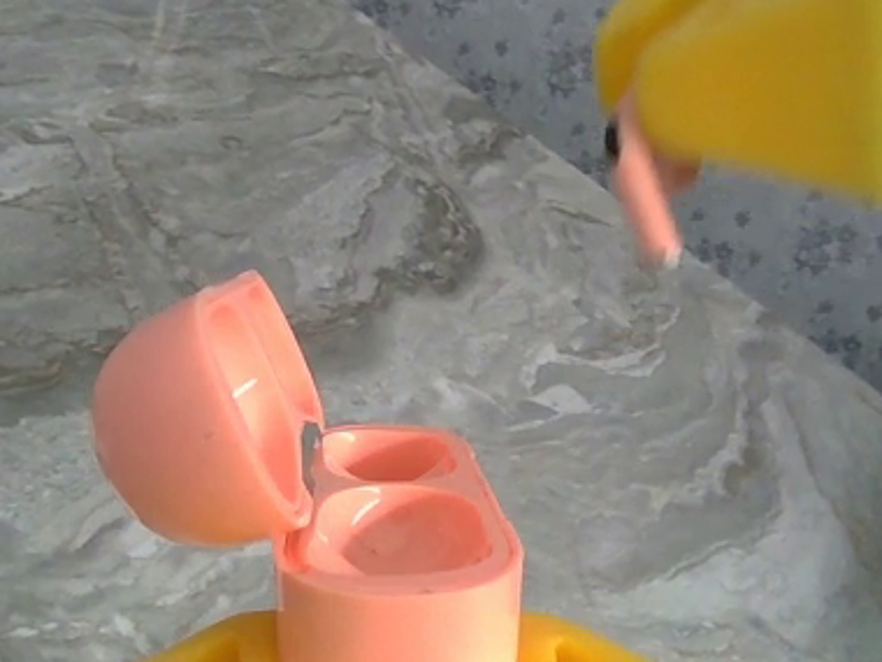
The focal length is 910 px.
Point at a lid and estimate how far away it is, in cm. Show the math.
Location: (207, 407)
Edge pixels: (161, 312), (256, 539)
Size in pixels = sqrt((256 - 161)^2 + (539 - 312)^2) = 246 px
Actual size ≈ 2.0 cm
Depth = focal length * actual size / size in pixels = 910 * 2.0 / 246 = 7.4 cm
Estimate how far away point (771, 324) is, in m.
0.62
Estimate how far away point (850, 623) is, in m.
0.45
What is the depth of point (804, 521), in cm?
48.7
